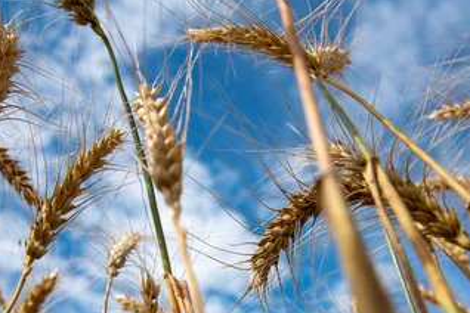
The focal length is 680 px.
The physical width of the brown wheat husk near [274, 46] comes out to 0.6 inches.
